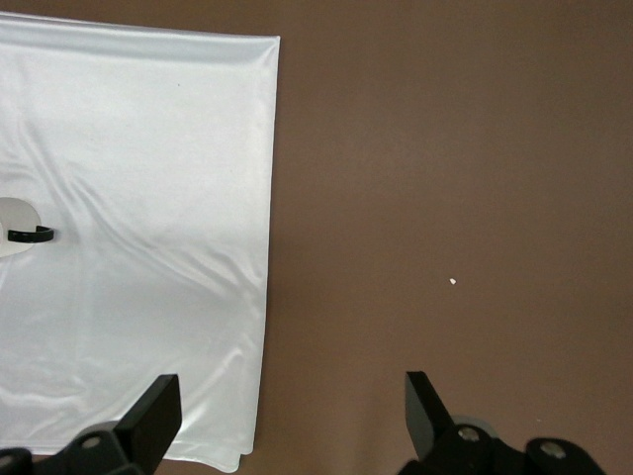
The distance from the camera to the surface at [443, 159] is 591 millimeters.
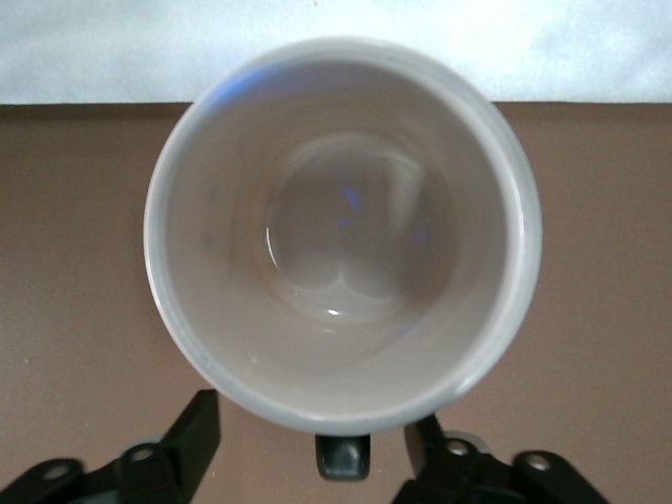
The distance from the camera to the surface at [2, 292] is 190 millimeters.
